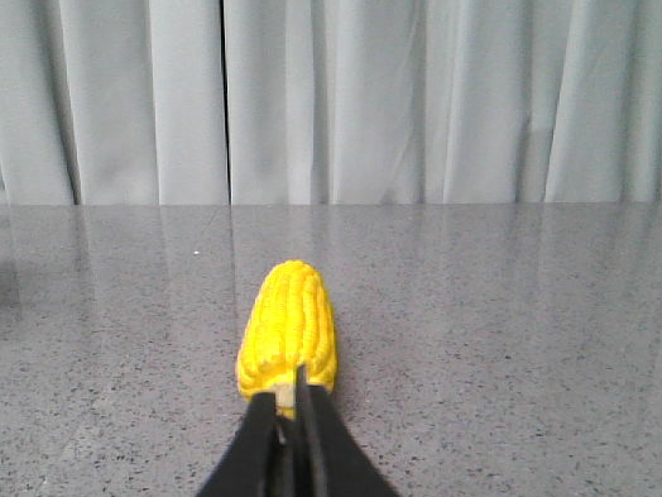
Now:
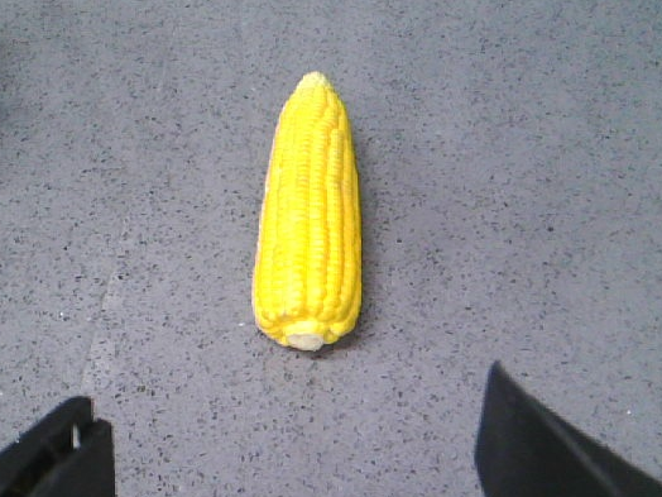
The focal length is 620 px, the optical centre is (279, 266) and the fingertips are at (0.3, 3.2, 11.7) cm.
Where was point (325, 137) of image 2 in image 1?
[302, 276]
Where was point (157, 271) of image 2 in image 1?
[148, 384]
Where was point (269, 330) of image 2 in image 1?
[251, 389]
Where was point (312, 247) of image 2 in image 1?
[290, 321]
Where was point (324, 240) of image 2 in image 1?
[300, 318]
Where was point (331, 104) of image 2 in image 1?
[307, 267]
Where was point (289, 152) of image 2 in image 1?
[272, 283]
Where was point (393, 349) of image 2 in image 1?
[372, 428]
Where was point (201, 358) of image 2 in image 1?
[183, 436]
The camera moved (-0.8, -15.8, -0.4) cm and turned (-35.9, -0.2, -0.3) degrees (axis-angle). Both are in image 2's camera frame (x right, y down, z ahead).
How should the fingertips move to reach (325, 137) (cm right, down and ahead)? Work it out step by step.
In image 1: (302, 276)
Lens distortion: small
With the camera's turn undone = (302, 276) rotated by (35.9, 0.2, 0.3) degrees = (311, -168)
Shift in y = -168 − 137 = -305 px
Pixels from centre = -168 − 266 = -434 px
Depth = (focal length × move down − pixels from centre × move ahead) ÷ shift = (620 × (-15.8) − (-434) × (-0.4)) ÷ (-305) = (-9796 − 173.6) ÷ (-305) = -9969.6 ÷ (-305) = 32.7 cm
Right of the camera = (x − centre x) × depth ÷ focal length = (325 − 279) × 32.7 ÷ 620 = 2.4 cm
Down from the camera = (y − centre y) × depth ÷ focal length = (137 − 266) × 32.7 ÷ 620 = -6.8 cm
Offset = (right, down, depth) − fingertips = (2.4, -6.8, 32.7) − (0.3, 3.2, 11.7) = (2.1, -10.0, 21.0) cm
Between the fingers? no
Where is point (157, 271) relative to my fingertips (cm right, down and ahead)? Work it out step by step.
In image 1: (148, 384)
Lens distortion: small
With the camera's turn undone = (148, 384) rotated by (35.9, 0.2, 0.3) degrees = (140, -25)
Shift in y = -25 − 271 = -296 px
Pixels from centre = -25 − 266 = -291 px
Depth = (focal length × move down − pixels from centre × move ahead) ÷ shift = (620 × (-15.8) − (-291) × (-0.4)) ÷ (-296) = (-9796 − 116.4) ÷ (-296) = -9912.4 ÷ (-296) = 33.5 cm
Right of the camera = (x − centre x) × depth ÷ focal length = (157 − 279) × 33.5 ÷ 620 = -6.6 cm
Down from the camera = (y − centre y) × depth ÷ focal length = (271 − 266) × 33.5 ÷ 620 = 0.3 cm
Offset = (right, down, depth) − fingertips = (-6.6, 0.3, 33.5) − (0.3, 3.2, 11.7) = (-6.9, -2.9, 21.8) cm
Between the fingers? no
